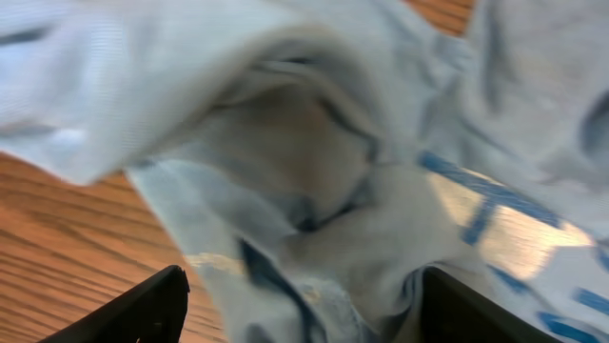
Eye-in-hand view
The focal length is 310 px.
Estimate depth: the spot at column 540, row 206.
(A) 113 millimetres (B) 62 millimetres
A
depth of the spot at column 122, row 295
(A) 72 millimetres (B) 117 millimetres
A
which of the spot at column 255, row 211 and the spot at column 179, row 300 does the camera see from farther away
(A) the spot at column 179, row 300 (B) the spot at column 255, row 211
B
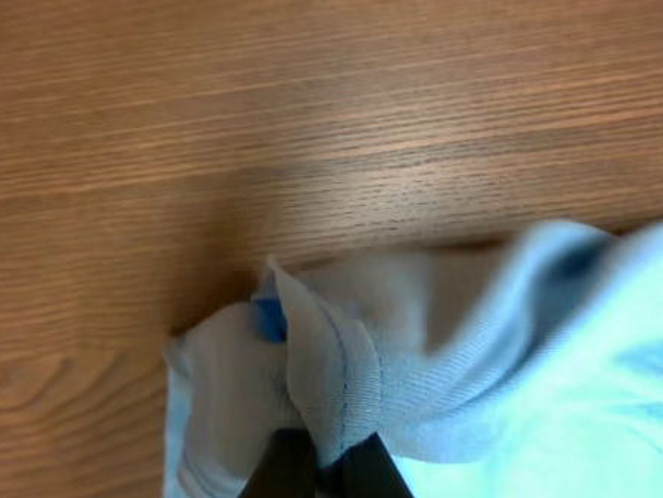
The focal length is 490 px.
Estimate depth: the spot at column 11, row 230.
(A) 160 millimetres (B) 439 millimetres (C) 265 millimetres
C
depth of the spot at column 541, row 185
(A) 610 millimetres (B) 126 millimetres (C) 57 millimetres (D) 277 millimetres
D
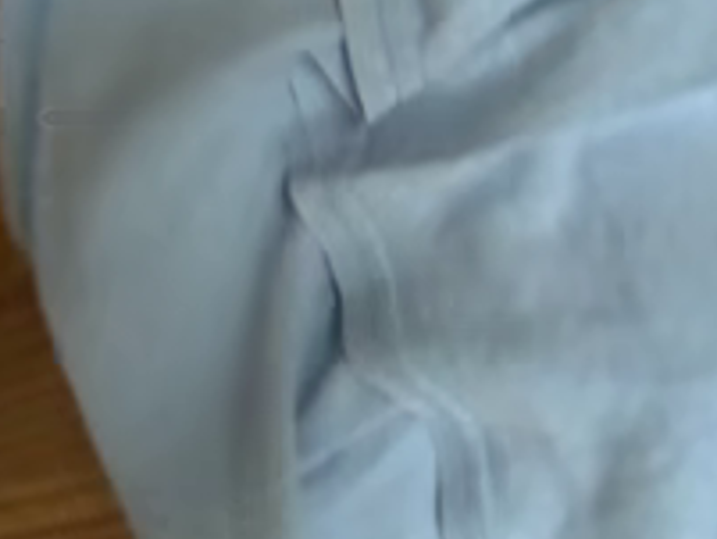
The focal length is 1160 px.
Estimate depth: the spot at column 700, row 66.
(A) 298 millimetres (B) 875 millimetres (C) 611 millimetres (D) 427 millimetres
A
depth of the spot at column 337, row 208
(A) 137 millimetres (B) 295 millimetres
B
